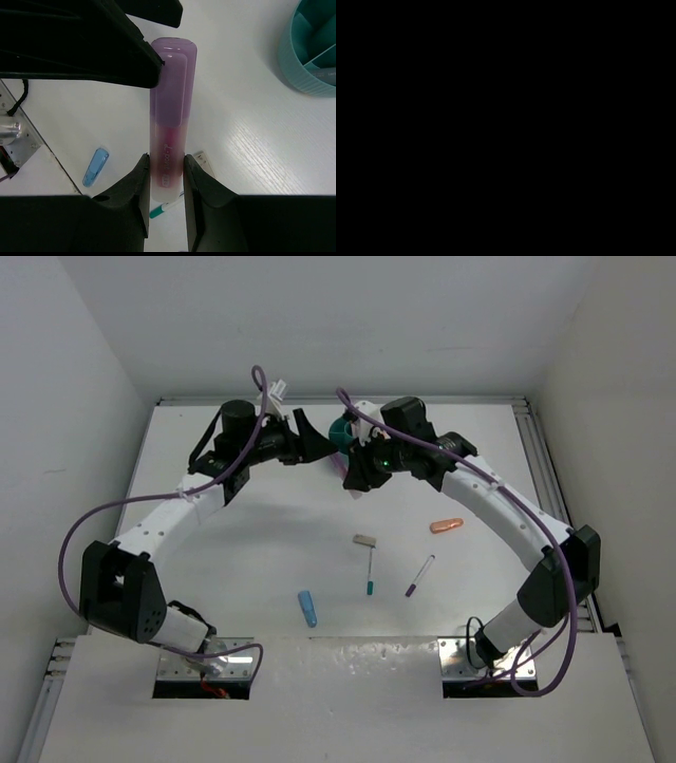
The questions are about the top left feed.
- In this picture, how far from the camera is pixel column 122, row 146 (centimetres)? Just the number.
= 40.7
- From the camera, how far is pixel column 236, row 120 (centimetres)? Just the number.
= 35.7
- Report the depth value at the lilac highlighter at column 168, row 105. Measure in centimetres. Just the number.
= 11.0
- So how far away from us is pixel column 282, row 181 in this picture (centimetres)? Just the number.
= 34.0
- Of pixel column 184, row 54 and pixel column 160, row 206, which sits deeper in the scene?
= pixel column 160, row 206
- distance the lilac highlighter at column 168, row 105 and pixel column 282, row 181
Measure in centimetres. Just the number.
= 31.1
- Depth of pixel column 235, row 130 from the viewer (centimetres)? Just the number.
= 35.8
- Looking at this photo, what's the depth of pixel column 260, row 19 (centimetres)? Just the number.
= 34.8
